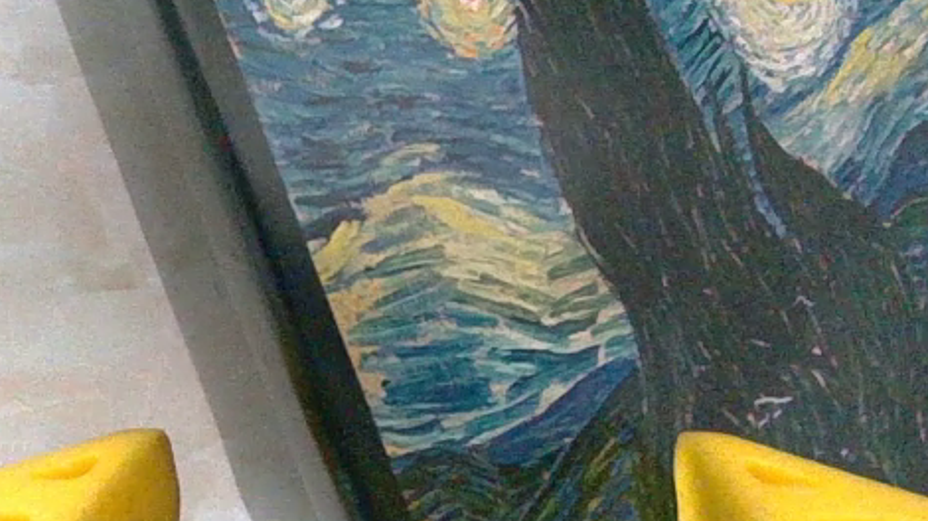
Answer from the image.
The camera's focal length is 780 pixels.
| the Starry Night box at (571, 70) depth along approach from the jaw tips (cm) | 3.0 |
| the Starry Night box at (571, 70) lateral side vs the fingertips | right |
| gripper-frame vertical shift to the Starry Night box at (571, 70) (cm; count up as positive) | 4.1 |
